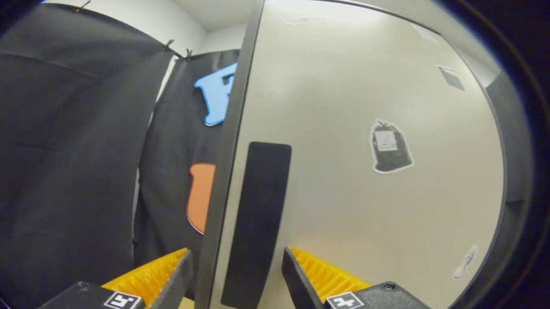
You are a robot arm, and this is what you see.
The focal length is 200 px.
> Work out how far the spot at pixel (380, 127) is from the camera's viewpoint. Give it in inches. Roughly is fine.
The camera is 6 in from the spot at pixel (380, 127).
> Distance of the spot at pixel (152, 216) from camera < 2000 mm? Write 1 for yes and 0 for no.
1
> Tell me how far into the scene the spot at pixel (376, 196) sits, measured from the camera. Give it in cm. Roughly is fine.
14 cm.
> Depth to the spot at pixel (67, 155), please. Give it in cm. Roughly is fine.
31 cm, roughly.
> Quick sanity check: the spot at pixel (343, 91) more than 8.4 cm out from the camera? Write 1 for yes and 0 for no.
1
